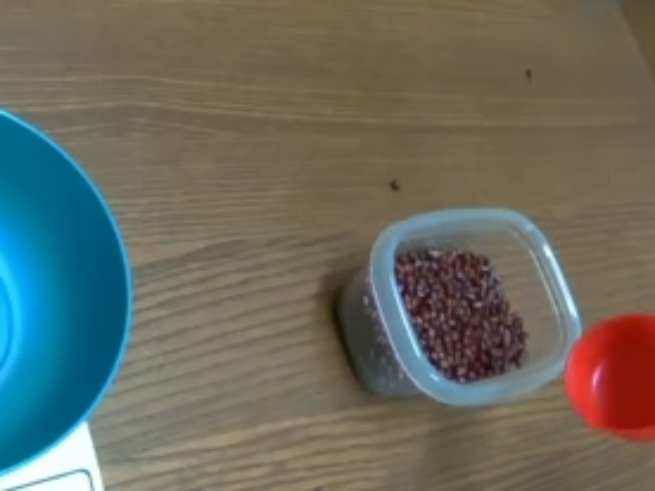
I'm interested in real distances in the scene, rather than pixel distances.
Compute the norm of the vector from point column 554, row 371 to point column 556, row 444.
108 millimeters
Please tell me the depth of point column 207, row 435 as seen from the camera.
438 millimeters
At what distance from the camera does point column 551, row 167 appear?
749 millimeters
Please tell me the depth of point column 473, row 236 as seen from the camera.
555 millimeters
